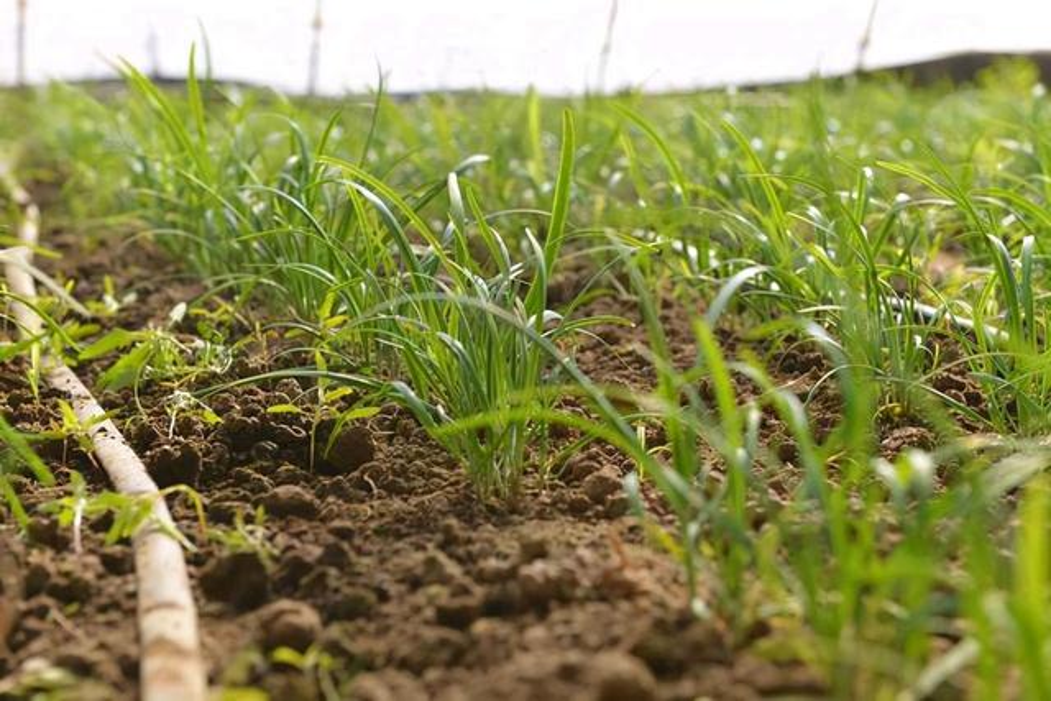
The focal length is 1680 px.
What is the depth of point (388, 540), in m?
0.52
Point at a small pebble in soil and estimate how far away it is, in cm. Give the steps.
Pixel: (237, 580)
Edge pixels: (201, 575), (268, 585)
Apparent size = √((268 − 201)² + (585 − 575)²) = 68 px
True size ≈ 2.0 cm
Distance from the camera = focal length × true size ÷ apparent size = 1680 × 2.0 ÷ 68 = 49.4 cm
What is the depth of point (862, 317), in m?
0.60
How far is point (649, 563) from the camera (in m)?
0.48
